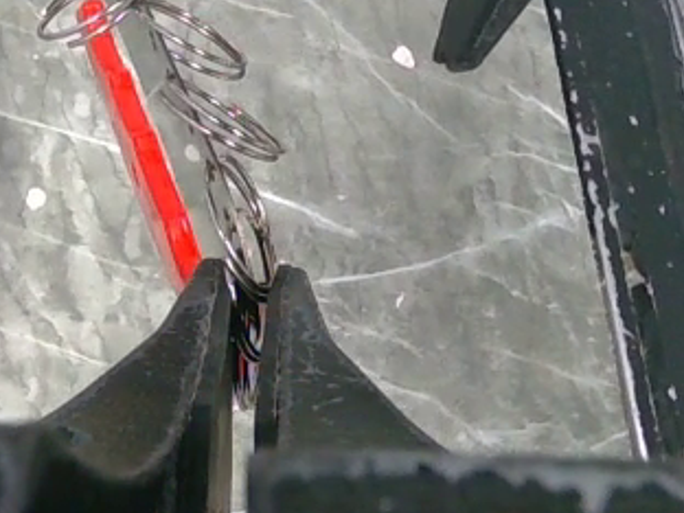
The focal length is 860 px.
(1) Can you see whether the surface at (38, 266) or the surface at (658, 231) is farther from the camera?
Solution: the surface at (658, 231)
(2) In this picture, how far from the camera is the surface at (454, 286) in cm?
Solution: 34.4 cm
(3) I'm wondering how far the surface at (660, 411) is from the surface at (38, 266). I need it in cm.
Solution: 25.0 cm
(4) How far from the camera would you say the surface at (660, 411) is in cm?
Solution: 35.8 cm
(5) What's the distance to the surface at (500, 194) from the camera position in cm?
Solution: 35.8 cm
(6) Tell me how far into the scene the surface at (500, 123) sits, measured from the camera. I need it in cm.
Solution: 36.5 cm
